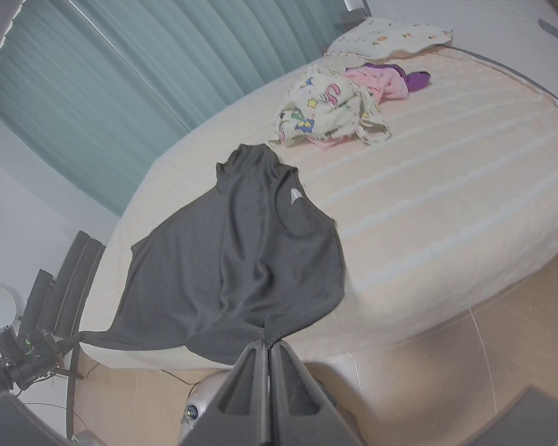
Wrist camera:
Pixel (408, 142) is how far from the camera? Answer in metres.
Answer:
roughly 0.319 metres
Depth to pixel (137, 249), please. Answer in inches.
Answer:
roughly 20.9 inches
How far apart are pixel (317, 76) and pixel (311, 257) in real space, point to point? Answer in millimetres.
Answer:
roughly 396 millimetres
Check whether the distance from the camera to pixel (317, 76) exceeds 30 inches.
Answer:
nope
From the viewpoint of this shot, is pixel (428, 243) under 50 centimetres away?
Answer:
yep
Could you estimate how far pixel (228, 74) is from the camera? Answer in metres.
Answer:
roughly 1.301 metres
